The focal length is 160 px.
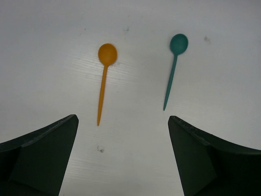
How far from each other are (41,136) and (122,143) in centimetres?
26.2

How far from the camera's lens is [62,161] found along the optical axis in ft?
0.389

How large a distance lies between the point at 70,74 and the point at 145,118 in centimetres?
18.7

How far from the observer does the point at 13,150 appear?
6.9 cm

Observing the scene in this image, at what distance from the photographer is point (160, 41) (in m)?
0.368

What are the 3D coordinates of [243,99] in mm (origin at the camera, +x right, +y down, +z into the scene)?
(275, -3, 378)

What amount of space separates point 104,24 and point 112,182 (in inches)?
13.55

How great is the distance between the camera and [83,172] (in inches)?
12.96

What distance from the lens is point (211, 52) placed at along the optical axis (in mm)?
379

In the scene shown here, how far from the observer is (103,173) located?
333mm

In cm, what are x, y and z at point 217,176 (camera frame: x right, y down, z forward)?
(3.8, 3.3, 6.8)

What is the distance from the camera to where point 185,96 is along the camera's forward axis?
364mm

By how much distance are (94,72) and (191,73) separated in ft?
0.728

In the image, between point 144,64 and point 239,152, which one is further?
point 144,64

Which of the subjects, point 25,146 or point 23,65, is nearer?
point 25,146

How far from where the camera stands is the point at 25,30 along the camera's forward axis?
0.340m

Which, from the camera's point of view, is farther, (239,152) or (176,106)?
(176,106)
